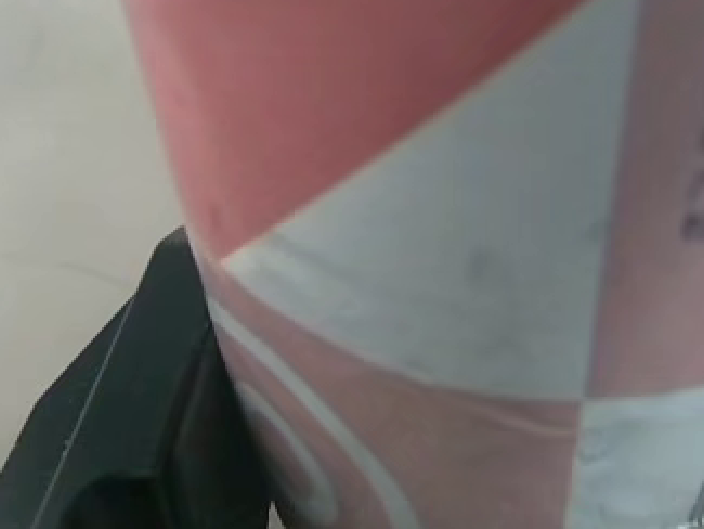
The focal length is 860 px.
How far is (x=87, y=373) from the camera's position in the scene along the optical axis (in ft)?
0.219

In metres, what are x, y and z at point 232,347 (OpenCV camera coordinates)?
(-0.008, 0.006, 0.062)

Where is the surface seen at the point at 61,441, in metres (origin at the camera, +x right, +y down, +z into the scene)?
(-0.020, 0.012, 0.063)

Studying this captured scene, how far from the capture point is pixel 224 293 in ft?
0.191

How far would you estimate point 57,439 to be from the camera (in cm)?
6.3

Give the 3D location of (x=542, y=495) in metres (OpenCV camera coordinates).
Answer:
(0.012, 0.015, 0.055)

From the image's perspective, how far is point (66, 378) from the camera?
0.067 meters

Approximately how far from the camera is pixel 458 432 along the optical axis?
2.11 inches

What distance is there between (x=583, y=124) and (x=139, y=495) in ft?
0.125

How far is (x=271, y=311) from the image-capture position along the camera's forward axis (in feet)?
0.182

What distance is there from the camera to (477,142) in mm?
47

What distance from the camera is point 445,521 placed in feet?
0.190

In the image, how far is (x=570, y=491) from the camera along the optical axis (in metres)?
0.054

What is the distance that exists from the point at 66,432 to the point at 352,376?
2.2cm
